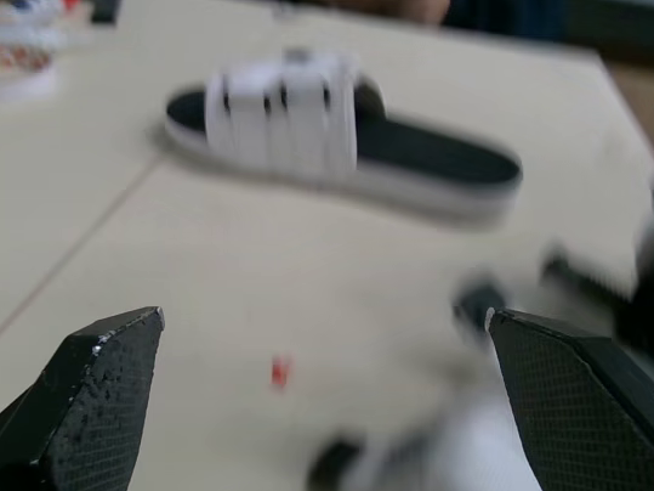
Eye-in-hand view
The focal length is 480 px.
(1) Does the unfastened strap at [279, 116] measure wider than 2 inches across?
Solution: yes
